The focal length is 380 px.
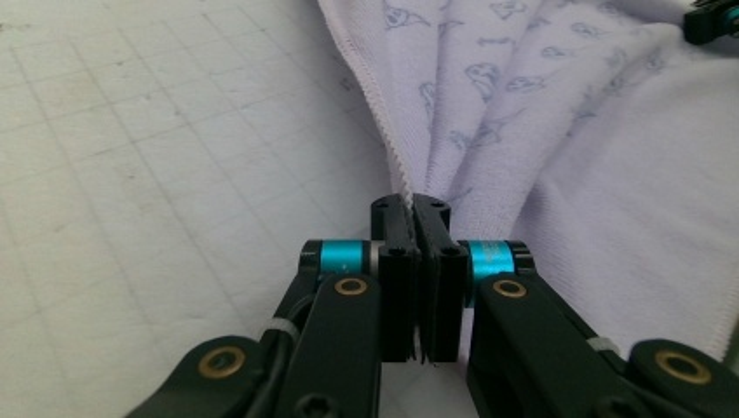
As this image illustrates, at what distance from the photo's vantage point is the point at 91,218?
0.11 metres

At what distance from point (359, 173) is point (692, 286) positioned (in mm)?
121

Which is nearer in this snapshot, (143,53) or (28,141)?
(28,141)

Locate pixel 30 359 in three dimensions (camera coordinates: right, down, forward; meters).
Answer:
(-0.081, 0.036, 0.090)

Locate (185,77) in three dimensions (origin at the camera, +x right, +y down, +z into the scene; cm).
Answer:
(-7.8, -5.6, 15.9)

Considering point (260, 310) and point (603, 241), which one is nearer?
point (260, 310)

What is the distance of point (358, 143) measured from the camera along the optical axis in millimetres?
154

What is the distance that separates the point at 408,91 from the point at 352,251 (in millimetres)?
101

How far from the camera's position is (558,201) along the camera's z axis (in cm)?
14.6

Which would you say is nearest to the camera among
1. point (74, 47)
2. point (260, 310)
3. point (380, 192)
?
point (260, 310)

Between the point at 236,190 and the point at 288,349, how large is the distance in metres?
0.08

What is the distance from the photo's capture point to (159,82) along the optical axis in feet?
0.51

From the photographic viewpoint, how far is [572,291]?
0.11 metres

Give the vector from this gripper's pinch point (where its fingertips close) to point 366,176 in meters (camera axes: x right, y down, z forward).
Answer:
(-0.011, -0.020, 0.030)

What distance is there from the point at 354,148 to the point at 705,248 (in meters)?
0.14

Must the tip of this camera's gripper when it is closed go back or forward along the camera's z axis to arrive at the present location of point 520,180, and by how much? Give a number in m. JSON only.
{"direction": "forward", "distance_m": 0.024}

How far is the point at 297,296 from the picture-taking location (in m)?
0.07

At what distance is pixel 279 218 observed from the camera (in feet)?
0.41

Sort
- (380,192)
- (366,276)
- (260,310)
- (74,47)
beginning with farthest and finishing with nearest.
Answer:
(74,47)
(380,192)
(260,310)
(366,276)

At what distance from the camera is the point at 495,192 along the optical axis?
0.13 m

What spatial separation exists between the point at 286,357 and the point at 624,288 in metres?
0.11

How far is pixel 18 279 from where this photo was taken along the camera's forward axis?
0.327 feet

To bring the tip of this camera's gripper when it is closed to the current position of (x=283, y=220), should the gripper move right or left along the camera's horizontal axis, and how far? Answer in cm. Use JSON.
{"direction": "left", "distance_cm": 3.8}

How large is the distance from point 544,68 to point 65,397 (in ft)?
0.73

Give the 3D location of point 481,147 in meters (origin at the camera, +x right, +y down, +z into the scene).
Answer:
(0.045, -0.025, 0.153)

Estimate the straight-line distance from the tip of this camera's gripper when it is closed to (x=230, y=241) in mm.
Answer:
53

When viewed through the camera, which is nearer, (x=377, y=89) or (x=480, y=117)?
(x=377, y=89)
